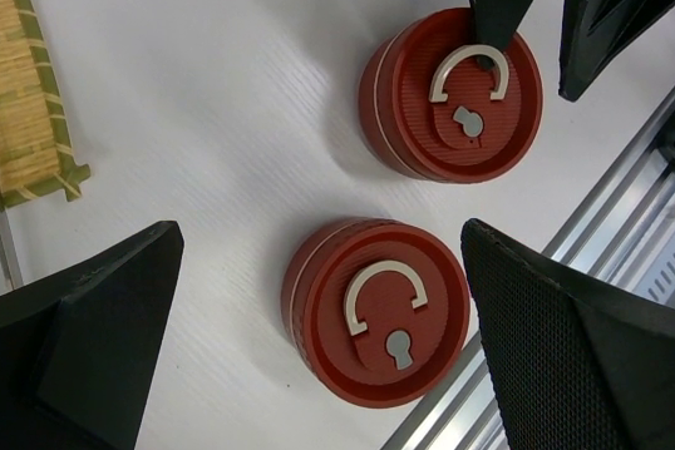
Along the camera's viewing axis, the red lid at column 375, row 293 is 0.302 m out.
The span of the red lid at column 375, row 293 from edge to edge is 0.123 m.
